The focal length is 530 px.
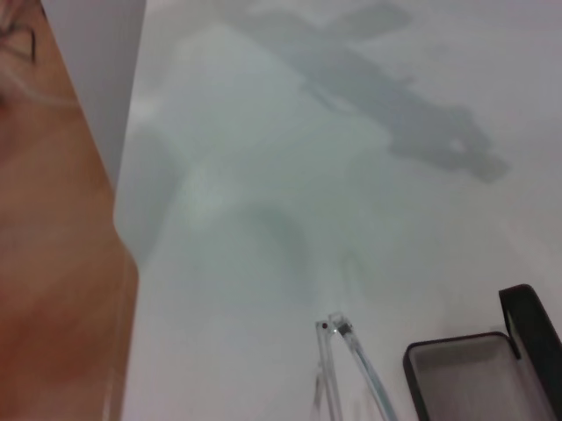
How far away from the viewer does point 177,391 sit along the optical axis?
0.30 meters

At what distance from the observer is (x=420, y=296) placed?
0.34 metres

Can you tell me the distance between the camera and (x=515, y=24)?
543 mm

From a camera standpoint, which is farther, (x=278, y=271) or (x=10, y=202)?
(x=10, y=202)

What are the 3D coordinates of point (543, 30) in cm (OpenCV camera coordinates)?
(25.7, -18.2, 53.8)

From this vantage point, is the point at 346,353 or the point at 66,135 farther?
the point at 66,135

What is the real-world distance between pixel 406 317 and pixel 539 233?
12.2 cm

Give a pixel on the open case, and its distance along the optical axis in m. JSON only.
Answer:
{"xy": [465, 378], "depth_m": 0.307}

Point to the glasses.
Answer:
(365, 358)

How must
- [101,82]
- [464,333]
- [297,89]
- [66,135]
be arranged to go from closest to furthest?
[464,333] → [297,89] → [101,82] → [66,135]

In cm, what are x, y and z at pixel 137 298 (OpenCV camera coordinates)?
(-9.5, 5.5, 33.8)

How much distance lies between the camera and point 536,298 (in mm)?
270

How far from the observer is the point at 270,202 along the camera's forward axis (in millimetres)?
389

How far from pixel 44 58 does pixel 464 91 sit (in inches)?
62.69

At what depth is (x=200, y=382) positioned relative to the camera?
30.5 cm

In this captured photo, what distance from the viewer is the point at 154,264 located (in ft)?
1.16

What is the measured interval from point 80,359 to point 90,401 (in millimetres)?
95

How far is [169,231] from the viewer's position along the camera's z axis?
1.213 feet

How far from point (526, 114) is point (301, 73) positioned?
0.20 metres
